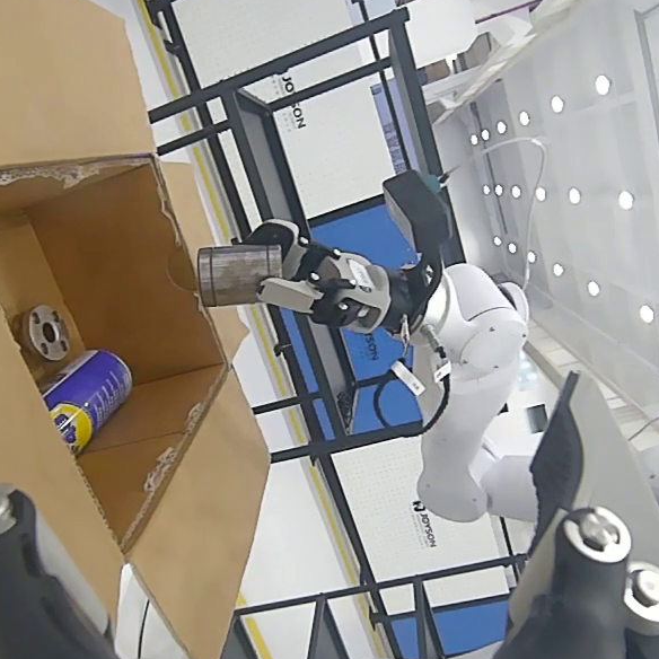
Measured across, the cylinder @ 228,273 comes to 0.07 m.
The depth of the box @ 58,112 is 0.36 m.
